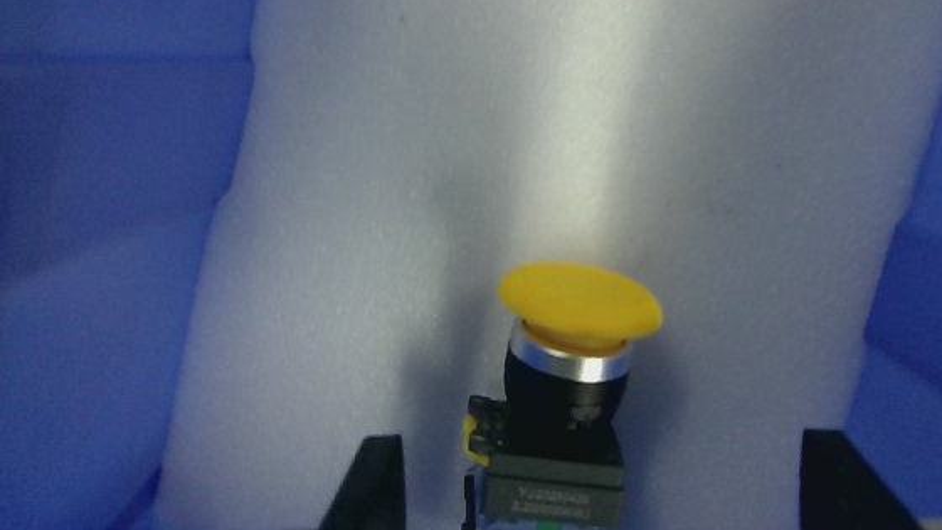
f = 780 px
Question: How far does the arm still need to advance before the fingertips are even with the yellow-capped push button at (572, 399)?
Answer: 0.7 in

